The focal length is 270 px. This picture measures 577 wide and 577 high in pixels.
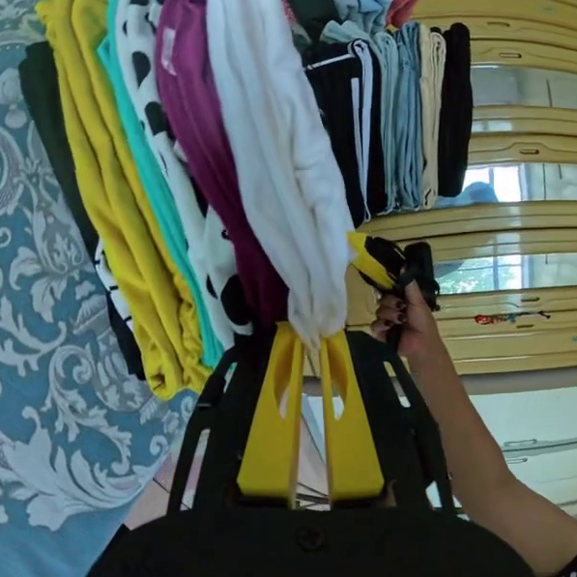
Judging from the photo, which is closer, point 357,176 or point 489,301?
point 357,176

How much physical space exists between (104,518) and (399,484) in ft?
0.962

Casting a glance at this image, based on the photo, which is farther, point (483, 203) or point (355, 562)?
point (483, 203)

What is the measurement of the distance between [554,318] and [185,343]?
5.383ft

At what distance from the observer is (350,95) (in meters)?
0.430

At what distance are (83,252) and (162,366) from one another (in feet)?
0.444

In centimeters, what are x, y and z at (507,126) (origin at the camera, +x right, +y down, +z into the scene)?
(90.2, -74.9, 81.6)

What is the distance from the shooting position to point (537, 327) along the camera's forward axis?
1025 millimetres

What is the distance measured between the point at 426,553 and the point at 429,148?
22.77 inches

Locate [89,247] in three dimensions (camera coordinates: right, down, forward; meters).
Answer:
(-0.185, -0.044, 0.216)

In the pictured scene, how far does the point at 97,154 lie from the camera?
17.7cm

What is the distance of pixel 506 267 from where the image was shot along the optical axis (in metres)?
1.043

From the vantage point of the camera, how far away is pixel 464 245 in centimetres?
107.5

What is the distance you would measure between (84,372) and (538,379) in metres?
1.889

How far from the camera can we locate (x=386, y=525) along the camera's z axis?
0.129 feet

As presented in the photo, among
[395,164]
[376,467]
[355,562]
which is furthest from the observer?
[395,164]

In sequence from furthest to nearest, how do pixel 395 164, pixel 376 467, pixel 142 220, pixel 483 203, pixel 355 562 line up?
pixel 483 203
pixel 395 164
pixel 142 220
pixel 376 467
pixel 355 562

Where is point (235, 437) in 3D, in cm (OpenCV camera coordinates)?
(-1.6, 4.2, 6.9)

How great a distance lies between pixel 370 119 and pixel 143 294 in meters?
0.489

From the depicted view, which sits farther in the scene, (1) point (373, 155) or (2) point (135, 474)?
(1) point (373, 155)

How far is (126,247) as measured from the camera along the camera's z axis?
0.193 m

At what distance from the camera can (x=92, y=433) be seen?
0.625 ft

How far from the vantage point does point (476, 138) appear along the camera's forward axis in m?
0.891
